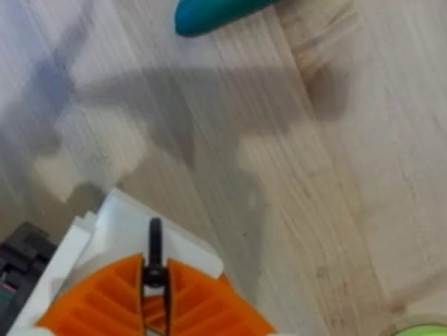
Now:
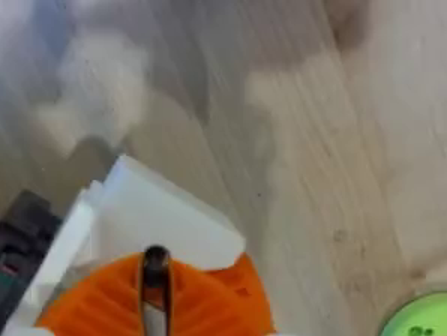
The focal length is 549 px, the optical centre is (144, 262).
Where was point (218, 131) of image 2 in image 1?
[204, 175]
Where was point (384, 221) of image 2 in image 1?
[363, 257]
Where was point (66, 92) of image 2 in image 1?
[65, 142]
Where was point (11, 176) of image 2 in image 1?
[12, 219]
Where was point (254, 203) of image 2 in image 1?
[240, 242]
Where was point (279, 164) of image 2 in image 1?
[262, 205]
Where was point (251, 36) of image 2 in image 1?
[231, 90]
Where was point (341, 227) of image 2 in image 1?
[323, 263]
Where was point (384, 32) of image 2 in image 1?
[352, 85]
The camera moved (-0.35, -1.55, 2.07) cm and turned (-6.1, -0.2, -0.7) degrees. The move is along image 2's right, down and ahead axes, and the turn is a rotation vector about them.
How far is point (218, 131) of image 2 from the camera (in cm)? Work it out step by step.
In image 1: (204, 175)
Lens distortion: small
With the camera's turn undone = (204, 175) rotated by (6.1, 0.2, 0.7) degrees = (209, 115)
Parallax in y = 115 - 131 = -16 px
Pixels from centre = 115 - 262 = -147 px
Depth = (focal length · move down - pixels from centre · move ahead) / parallax = (549 · (-1.55) - (-147) · 2.07) / (-16) = (-850.95 - (-304.29)) / (-16) = -546.66 / (-16) = 34.2 cm
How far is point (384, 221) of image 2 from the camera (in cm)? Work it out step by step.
In image 1: (363, 257)
Lens distortion: small
With the camera's turn undone = (363, 257) rotated by (6.1, 0.2, 0.7) degrees = (367, 201)
Parallax in y = 201 - 221 = -20 px
Pixels from centre = 201 - 262 = -61 px
Depth = (focal length · move down - pixels from centre · move ahead) / parallax = (549 · (-1.55) - (-61) · 2.07) / (-20) = (-850.95 - (-126.27)) / (-20) = -724.68 / (-20) = 36.2 cm
